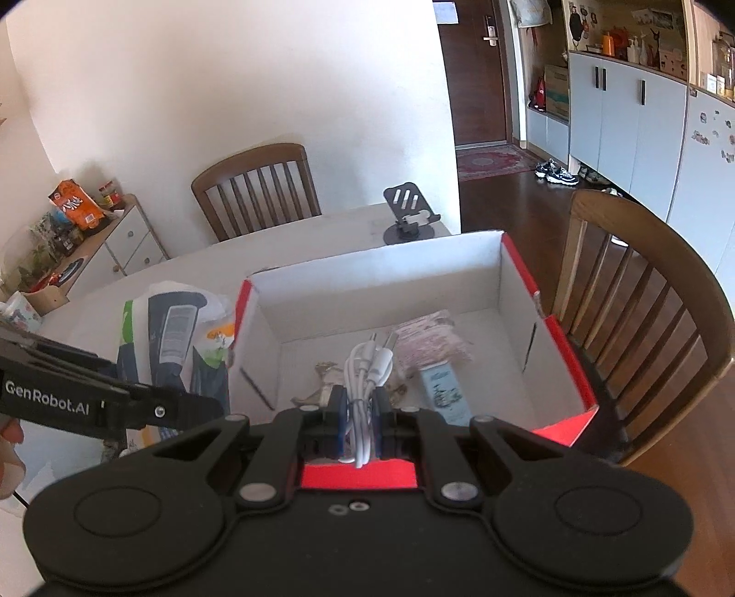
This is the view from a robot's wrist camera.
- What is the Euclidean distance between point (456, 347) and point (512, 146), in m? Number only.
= 3.017
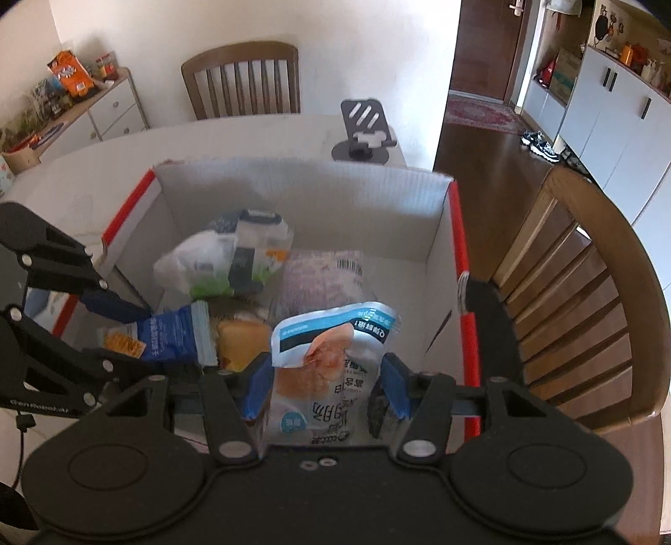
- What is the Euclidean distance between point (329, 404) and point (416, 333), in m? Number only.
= 0.152
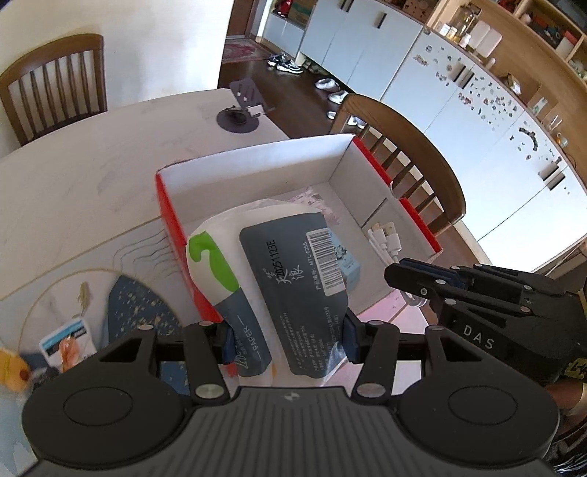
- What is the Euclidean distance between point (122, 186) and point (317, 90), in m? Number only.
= 2.223
